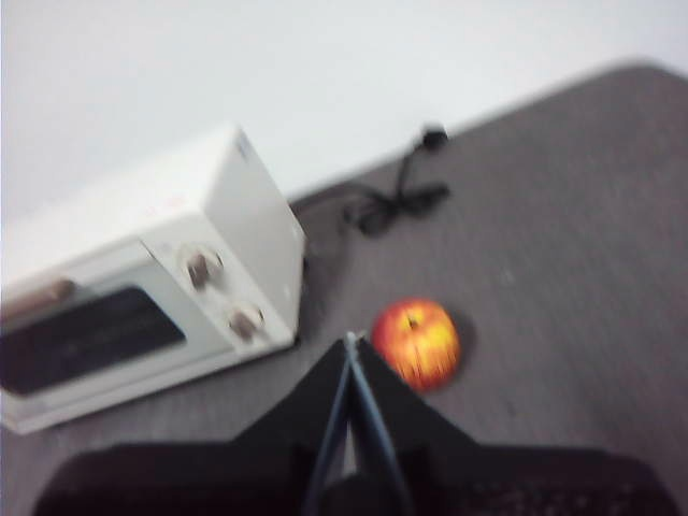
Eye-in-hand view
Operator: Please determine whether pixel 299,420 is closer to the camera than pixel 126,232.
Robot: Yes
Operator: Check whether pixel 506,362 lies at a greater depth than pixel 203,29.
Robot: No
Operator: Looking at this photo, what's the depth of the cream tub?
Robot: Cream tub not visible
